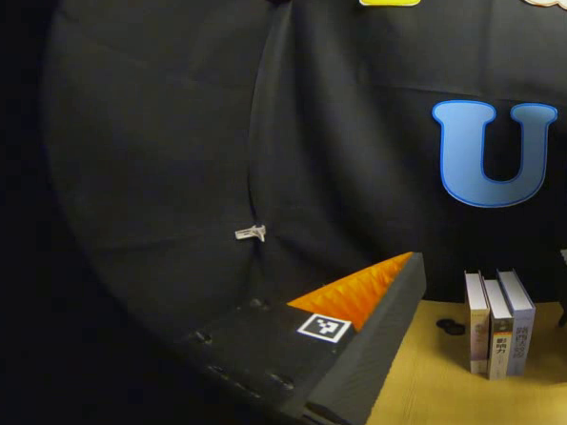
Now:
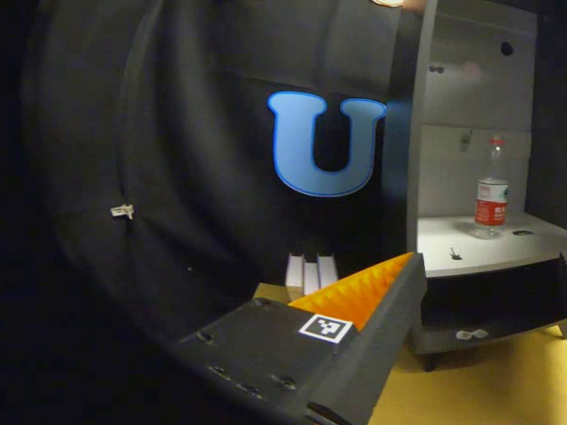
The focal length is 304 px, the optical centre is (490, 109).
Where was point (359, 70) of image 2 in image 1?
[526, 73]
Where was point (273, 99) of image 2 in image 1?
[437, 109]
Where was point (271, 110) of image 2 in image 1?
[435, 120]
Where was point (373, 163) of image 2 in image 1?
[545, 170]
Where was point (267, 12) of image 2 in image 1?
[413, 20]
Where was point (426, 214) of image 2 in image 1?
out of view
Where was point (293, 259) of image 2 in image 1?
[469, 277]
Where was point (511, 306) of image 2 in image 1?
out of view
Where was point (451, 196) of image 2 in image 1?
out of view
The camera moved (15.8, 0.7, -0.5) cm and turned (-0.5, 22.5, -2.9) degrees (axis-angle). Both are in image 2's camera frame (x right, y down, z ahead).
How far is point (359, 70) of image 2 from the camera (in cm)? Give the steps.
Match in image 1: (526, 73)
Lens distortion: too large to triangulate
Depth: about 80.5 cm
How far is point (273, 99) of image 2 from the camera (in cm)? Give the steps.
Match in image 1: (437, 109)
Lens distortion: too large to triangulate
Depth: about 66.5 cm
